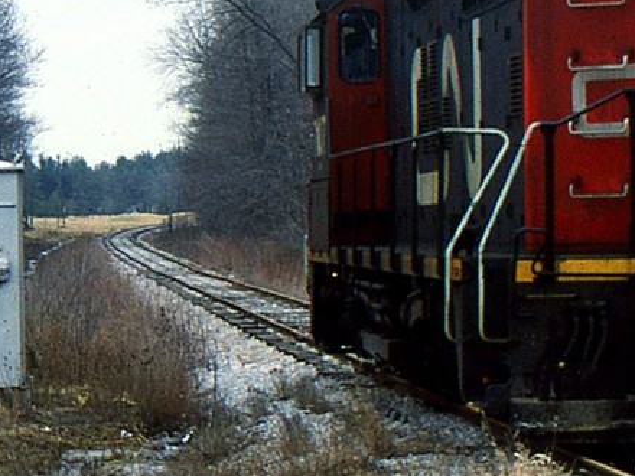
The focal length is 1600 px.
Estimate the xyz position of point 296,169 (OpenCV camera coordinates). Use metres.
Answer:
(-0.59, -1.95, 45.46)

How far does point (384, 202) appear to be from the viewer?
50.8ft

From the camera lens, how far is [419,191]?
13.7 meters

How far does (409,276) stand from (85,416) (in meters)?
3.31

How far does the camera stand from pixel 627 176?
11.5 metres

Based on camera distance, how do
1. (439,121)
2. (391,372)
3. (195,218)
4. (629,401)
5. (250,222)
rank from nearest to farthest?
1. (629,401)
2. (439,121)
3. (391,372)
4. (250,222)
5. (195,218)

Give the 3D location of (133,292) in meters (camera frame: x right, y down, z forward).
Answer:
(-3.36, 0.98, 29.38)

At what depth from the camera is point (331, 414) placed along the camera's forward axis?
1441cm

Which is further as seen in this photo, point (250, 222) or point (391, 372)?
point (250, 222)

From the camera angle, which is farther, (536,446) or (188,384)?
(188,384)

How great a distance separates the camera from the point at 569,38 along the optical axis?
11.3m

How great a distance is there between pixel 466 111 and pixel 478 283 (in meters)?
2.37

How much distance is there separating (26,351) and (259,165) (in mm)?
33357

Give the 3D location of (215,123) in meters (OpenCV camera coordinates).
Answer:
(-3.47, -3.93, 54.71)

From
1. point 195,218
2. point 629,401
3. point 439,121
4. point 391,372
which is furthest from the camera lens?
point 195,218

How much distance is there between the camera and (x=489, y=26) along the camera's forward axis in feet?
39.8

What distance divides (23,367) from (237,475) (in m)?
5.19

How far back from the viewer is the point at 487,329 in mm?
11082

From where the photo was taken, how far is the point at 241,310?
2730 centimetres

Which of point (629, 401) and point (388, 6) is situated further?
point (388, 6)

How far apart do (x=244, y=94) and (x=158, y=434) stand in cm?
3697

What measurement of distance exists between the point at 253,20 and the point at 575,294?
101 ft

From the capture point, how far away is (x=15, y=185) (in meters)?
15.2
